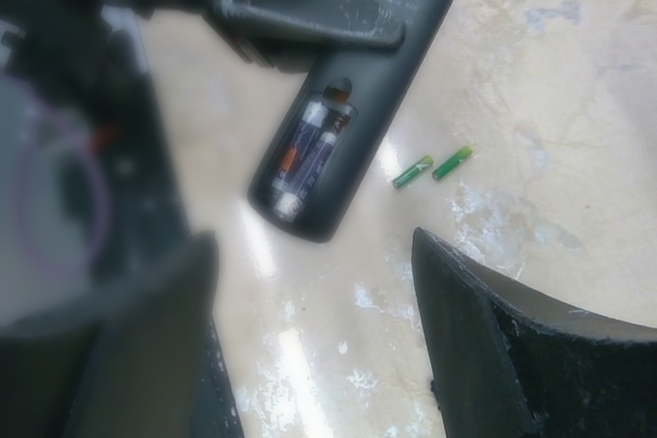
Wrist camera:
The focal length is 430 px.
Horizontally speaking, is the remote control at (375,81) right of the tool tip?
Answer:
yes
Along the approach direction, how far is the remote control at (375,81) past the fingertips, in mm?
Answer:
74 mm
